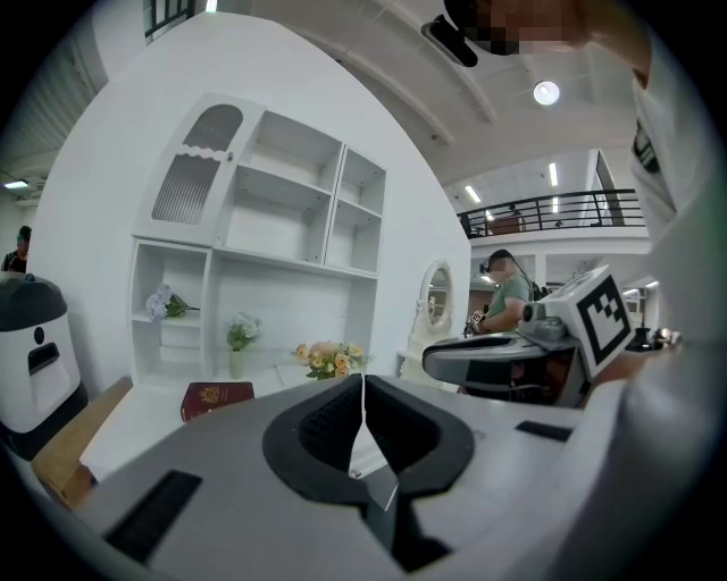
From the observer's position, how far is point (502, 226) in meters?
3.377

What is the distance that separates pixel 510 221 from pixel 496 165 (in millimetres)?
1749

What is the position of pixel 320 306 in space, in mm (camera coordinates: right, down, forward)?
(-235, 96, 938)

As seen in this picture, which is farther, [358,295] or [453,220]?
[453,220]

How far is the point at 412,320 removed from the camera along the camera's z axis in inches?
56.43

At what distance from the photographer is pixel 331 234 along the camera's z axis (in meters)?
0.690

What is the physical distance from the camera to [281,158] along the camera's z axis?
740mm

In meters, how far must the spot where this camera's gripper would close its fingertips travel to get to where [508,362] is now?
0.104

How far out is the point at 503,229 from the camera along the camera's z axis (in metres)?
3.360

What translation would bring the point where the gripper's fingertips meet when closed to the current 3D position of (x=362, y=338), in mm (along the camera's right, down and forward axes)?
(-8, 206, 775)

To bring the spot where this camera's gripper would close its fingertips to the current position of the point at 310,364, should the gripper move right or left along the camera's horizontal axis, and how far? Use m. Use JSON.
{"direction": "left", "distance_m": 0.173}

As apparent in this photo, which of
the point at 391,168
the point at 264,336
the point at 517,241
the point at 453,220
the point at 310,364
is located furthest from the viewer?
the point at 517,241

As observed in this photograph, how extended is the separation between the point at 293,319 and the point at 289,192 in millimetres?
615

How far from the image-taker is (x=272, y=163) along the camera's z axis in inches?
28.31

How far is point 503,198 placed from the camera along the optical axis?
3.482 meters

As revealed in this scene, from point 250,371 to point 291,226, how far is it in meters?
0.736

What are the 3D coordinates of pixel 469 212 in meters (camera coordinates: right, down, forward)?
(3.016, -2.187, 4.152)

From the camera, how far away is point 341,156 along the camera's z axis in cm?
69.6

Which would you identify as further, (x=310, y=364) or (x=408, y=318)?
(x=408, y=318)

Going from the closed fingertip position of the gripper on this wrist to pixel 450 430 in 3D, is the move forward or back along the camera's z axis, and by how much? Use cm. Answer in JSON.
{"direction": "back", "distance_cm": 6.6}

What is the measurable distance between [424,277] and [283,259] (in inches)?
49.17

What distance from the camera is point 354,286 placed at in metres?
0.997

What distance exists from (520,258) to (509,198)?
1.779 m

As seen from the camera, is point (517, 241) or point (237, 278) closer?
point (237, 278)

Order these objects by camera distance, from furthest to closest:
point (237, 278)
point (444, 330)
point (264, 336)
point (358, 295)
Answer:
point (444, 330)
point (358, 295)
point (264, 336)
point (237, 278)

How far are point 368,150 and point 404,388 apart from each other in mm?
1489

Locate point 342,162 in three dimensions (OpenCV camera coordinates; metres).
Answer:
(-0.097, -0.605, 0.702)
